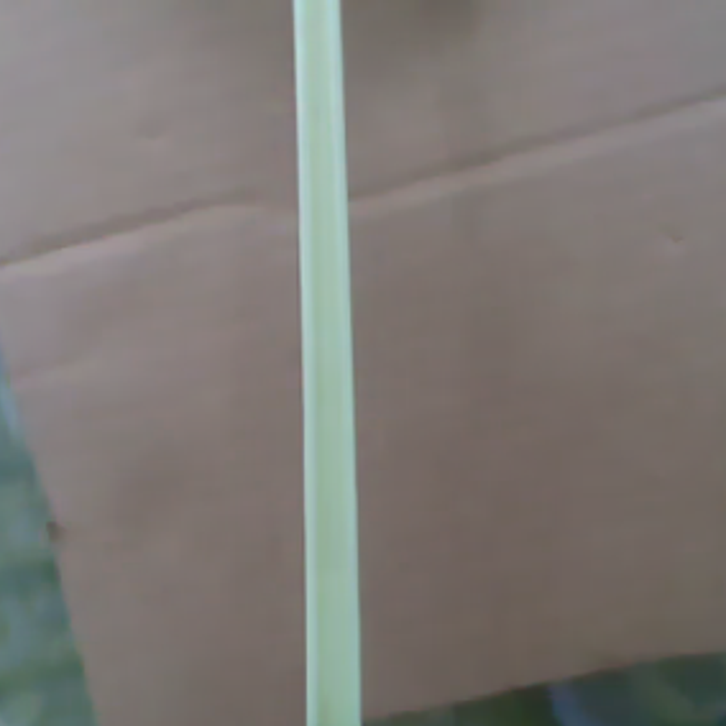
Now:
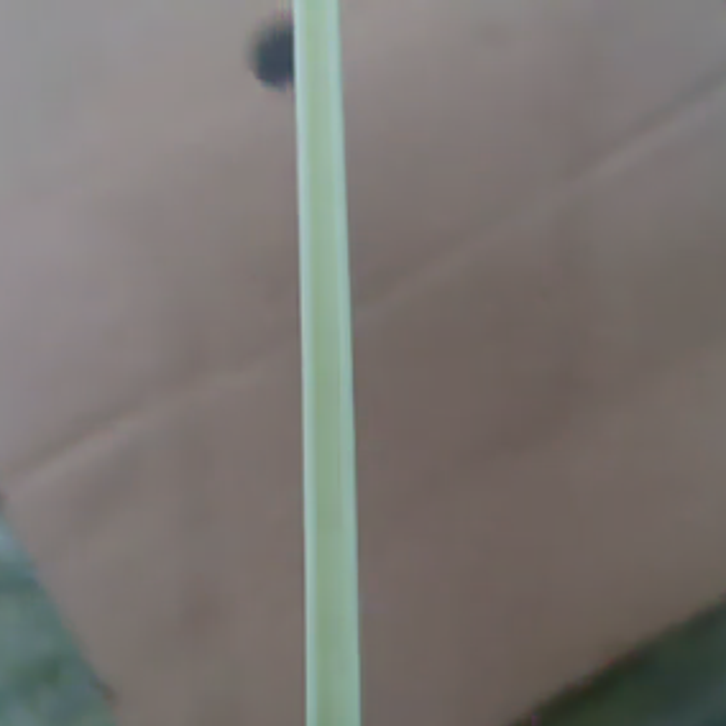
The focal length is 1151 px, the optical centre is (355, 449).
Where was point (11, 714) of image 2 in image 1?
[3, 602]
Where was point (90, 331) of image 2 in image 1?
[178, 217]
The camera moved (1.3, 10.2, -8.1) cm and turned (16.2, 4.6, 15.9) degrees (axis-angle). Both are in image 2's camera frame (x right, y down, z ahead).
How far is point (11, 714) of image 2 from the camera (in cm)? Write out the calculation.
In image 1: (3, 602)
Lens distortion: small
With the camera's turn undone = (3, 602) rotated by (-16.2, -4.6, -15.9) degrees = (-28, 1082)
Disparity in y = 1082 - 714 = 368 px
Pixels from centre = 1082 - 449 = 633 px
Depth = (focal length * move down - pixels from centre * move ahead) / disparity = (1151 * 10.2 - 633 * (-8.1)) / 368 = (11740.2 - (-5127.3)) / 368 = 16867.5 / 368 = 45.8 cm
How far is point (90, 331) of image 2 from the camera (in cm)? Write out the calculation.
In image 1: (178, 217)
Lens distortion: small
With the camera's turn undone = (178, 217) rotated by (-16.2, -4.6, -15.9) degrees = (73, 611)
Disparity in y = 611 - 331 = 280 px
Pixels from centre = 611 - 449 = 162 px
Depth = (focal length * move down - pixels from centre * move ahead) / disparity = (1151 * 10.2 - 162 * (-8.1)) / 280 = (11740.2 - (-1312.2)) / 280 = 13052.4 / 280 = 46.6 cm
